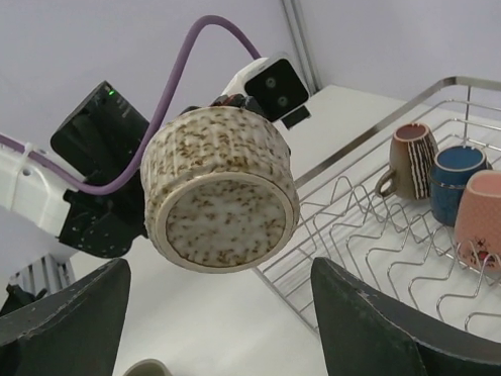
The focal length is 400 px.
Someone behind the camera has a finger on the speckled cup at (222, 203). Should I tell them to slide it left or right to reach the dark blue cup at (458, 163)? right
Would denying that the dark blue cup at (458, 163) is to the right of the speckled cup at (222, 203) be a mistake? yes
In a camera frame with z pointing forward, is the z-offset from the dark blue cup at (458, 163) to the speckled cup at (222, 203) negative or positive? negative
